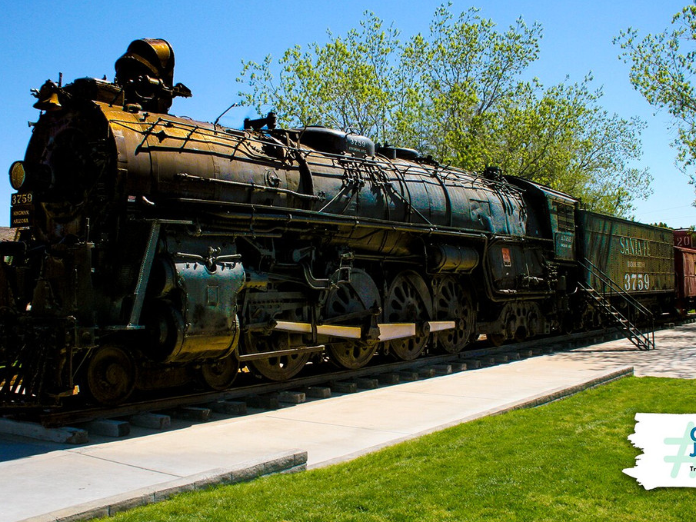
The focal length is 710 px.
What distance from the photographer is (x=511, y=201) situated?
1633cm

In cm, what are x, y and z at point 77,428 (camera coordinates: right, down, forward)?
(-293, 182, 765)

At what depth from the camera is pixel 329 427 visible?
8.29 metres

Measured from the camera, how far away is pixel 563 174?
37.6 metres

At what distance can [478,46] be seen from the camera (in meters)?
30.1

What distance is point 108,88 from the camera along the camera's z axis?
8726mm

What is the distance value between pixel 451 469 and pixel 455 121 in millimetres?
25136

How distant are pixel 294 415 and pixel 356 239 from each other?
3.52m

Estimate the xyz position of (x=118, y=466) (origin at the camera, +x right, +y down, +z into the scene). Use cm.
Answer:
(-211, 189, 650)

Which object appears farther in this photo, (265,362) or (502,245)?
(502,245)

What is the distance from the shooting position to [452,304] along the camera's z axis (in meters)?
14.3

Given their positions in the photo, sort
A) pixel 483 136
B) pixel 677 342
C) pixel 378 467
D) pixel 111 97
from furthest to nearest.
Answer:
pixel 483 136
pixel 677 342
pixel 111 97
pixel 378 467

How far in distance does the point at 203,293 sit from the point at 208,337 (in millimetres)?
532

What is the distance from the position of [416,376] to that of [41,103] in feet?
23.3

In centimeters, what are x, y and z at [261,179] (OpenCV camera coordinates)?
(-118, -111, 961)

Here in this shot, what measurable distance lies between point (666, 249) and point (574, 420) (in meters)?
20.6

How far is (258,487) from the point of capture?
5.74 m

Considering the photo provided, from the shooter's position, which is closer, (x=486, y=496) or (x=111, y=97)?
(x=486, y=496)

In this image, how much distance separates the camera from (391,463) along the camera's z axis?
6.45 metres

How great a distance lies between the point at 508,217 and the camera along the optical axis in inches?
624

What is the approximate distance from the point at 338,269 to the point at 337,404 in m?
2.19

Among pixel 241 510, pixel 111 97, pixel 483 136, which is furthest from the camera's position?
pixel 483 136

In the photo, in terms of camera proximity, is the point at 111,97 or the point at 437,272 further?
the point at 437,272
